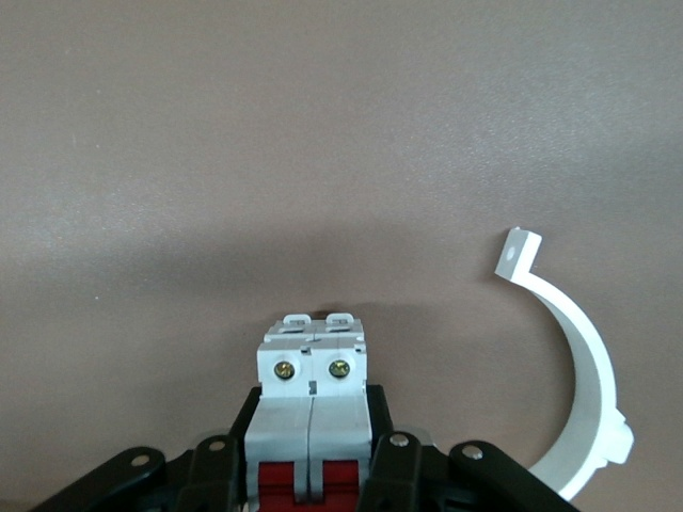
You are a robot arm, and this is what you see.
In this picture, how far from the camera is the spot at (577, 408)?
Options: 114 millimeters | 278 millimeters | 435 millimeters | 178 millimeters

178 millimeters

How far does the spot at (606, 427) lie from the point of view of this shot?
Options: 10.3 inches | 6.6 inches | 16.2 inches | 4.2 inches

6.6 inches

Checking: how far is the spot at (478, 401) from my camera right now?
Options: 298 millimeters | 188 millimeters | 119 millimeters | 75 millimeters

188 millimeters

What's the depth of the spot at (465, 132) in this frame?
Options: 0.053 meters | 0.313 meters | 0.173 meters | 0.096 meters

0.173 meters

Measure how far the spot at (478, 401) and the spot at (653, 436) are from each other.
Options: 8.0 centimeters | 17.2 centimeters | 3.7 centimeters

8.0 centimeters

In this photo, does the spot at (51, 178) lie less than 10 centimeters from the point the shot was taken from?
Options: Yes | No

No

